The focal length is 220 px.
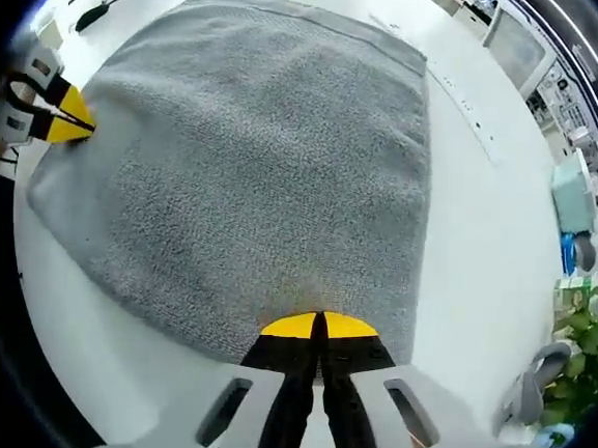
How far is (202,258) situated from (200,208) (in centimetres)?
2.7

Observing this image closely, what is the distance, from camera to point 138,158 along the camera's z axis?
11.1 centimetres

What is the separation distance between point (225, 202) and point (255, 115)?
0.197ft

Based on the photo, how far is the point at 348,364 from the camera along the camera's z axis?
6.6cm

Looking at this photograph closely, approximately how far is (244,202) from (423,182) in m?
0.128

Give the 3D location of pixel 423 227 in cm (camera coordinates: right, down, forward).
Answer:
(8.9, 0.3, 14.0)

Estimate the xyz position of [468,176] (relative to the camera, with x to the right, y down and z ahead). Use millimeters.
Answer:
(168, -46, 167)

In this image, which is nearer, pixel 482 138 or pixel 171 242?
pixel 171 242

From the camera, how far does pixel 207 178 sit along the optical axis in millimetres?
118

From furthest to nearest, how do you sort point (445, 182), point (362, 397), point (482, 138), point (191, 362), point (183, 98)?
point (482, 138) → point (445, 182) → point (183, 98) → point (191, 362) → point (362, 397)

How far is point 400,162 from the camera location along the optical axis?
142 mm

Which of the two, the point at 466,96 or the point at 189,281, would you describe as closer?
the point at 189,281

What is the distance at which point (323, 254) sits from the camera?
0.122m

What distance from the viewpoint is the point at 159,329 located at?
0.311 ft

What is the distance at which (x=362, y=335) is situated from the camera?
3.25 inches

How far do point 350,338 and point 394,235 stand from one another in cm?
7.6

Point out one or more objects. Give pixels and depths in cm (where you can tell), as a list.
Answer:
- teal box (572, 190)
- white table (477, 244): 15.4 cm
- potted plant (580, 347)

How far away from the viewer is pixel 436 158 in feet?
0.521
